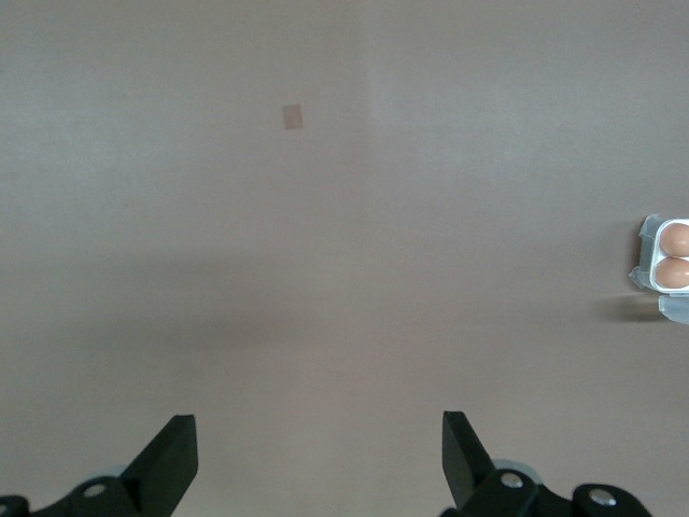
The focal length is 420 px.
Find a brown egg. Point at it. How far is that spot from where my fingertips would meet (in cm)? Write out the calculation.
Where the fingertips would meet: pixel (321, 420), depth ≈ 16.4 cm
Brown egg: pixel (673, 269), depth ≈ 53.8 cm
Forward = object depth - fingertip depth = 53.8 - 16.4 = 37.4 cm
Right of the fingertips ≈ 43.4 cm
Down from the fingertips ≈ -5.4 cm
Total distance = √(forward² + right² + down²) = √(37.4² + 43.4² + (-5.4)²) = 57.5 cm
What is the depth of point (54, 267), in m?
0.567
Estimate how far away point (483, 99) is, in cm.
53.8
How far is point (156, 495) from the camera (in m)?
0.120
